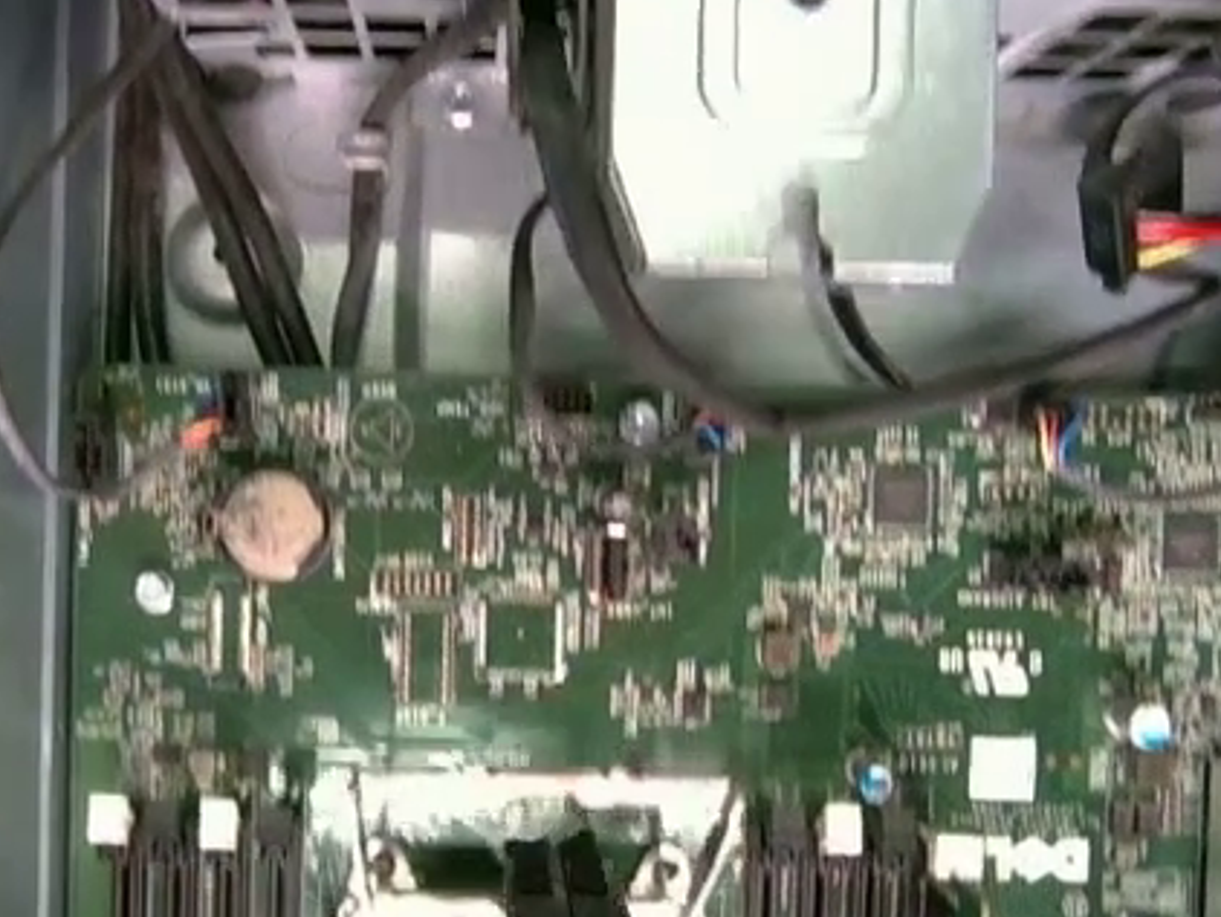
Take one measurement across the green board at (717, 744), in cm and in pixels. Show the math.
True span ≈ 22.6 cm
Endpoints: (74, 704), (1205, 775)
Span in pixels = √((1205 − 74)² + (775 − 704)²) = 1133 px
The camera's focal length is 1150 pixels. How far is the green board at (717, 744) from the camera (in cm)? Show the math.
Distance from the camera = focal length × true span ÷ span in pixels = 1150 × 22.6 ÷ 1133 = 22.9 cm
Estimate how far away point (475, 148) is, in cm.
23.8
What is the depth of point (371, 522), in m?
0.23
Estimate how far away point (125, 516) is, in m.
0.23
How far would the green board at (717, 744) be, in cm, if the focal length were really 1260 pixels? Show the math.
Distance from the camera = focal length × true span ÷ span in pixels = 1260 × 22.6 ÷ 1133 = 25.1 cm
